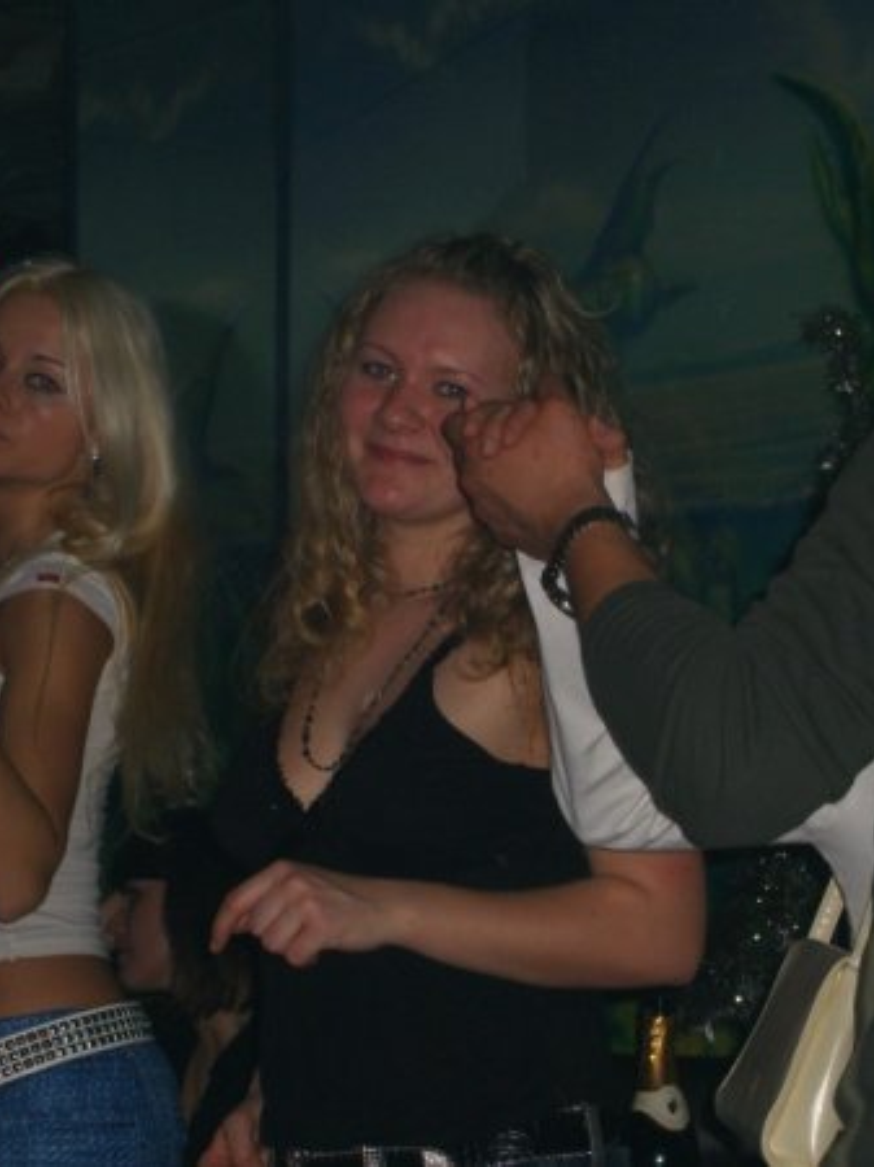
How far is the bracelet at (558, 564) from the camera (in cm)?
286.0
